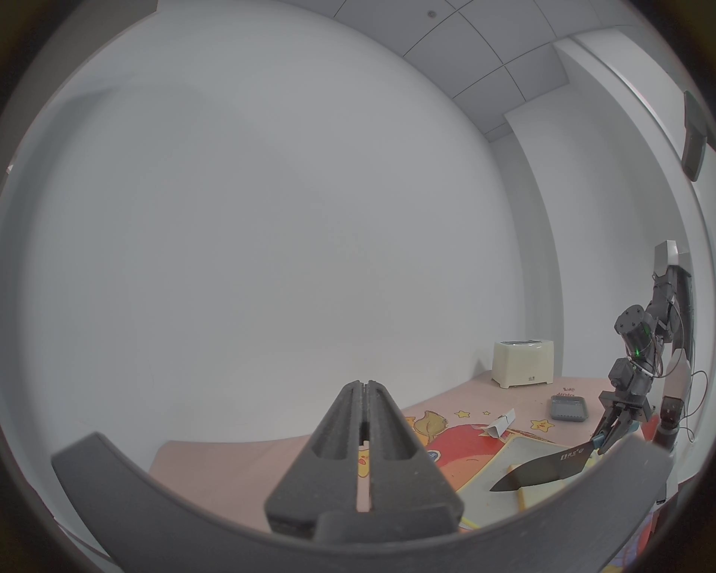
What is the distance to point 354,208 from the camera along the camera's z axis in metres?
0.481

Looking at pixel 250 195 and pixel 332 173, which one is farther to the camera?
pixel 332 173

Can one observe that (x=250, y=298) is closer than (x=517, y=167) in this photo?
Yes

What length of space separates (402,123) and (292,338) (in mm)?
925

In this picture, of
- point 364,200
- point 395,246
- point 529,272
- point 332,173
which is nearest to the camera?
point 332,173

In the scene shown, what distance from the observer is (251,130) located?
348mm

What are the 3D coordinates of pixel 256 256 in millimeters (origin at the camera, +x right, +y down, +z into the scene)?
(-194, -55, 343)

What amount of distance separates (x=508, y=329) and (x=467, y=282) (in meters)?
0.599

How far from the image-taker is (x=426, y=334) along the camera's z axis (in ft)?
1.856

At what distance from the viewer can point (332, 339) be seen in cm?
40.2

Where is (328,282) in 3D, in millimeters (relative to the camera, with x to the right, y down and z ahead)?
(-67, -7, 417)

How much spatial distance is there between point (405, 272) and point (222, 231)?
0.459 meters

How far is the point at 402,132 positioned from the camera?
2.211 feet

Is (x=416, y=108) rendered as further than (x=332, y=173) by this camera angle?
Yes

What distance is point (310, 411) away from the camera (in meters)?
0.349

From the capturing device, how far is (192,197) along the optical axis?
0.918ft

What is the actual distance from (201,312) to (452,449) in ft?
1.713

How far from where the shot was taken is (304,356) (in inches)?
14.38

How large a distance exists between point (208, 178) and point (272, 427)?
0.504 m

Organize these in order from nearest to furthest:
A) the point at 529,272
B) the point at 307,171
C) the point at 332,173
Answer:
the point at 307,171 → the point at 332,173 → the point at 529,272

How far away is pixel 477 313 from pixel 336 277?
0.669m

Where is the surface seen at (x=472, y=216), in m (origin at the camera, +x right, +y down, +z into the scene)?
(0.574, -0.352, 0.877)

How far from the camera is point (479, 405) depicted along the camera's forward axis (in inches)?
18.00
